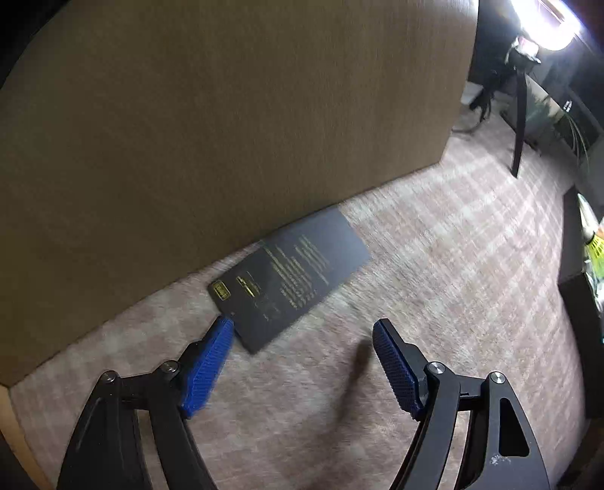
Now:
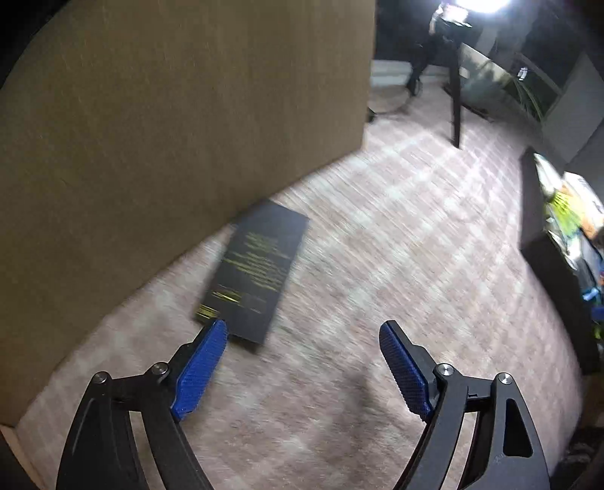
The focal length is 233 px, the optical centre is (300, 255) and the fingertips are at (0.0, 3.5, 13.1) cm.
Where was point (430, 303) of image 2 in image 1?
[488, 321]
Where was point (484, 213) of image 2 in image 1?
[534, 245]
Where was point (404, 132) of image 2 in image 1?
[472, 153]
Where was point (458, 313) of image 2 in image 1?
[508, 335]
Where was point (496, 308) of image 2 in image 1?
[536, 337]
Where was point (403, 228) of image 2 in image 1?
[473, 246]
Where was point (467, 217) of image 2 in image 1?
[521, 246]
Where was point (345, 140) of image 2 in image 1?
[429, 152]
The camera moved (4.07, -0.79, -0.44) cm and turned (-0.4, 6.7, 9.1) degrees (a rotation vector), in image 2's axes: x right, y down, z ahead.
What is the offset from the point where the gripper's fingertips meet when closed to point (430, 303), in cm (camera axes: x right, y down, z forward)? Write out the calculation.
Same point in image 1: (488, 321)
Lens distortion: too large to triangulate
Estimated depth ≈ 15.8 cm
Right of the camera ≈ 10.1 cm
Down from the camera ≈ 3.8 cm
Offset = (right, down, depth) - fingertips = (10.1, 3.8, 15.8) - (0.0, 3.5, 13.1) = (10.1, 0.3, 2.7) cm
If I closed now, would that point be between the fingertips? no
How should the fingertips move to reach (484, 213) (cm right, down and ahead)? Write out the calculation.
Same point in image 1: (534, 245)
Lens distortion: too large to triangulate
Estimated depth ≈ 20.8 cm
Right of the camera ≈ 21.8 cm
Down from the camera ≈ -4.9 cm
Offset = (right, down, depth) - fingertips = (21.8, -4.9, 20.8) - (0.0, 3.5, 13.1) = (21.8, -8.4, 7.7) cm
If I closed now, would that point be between the fingertips? no
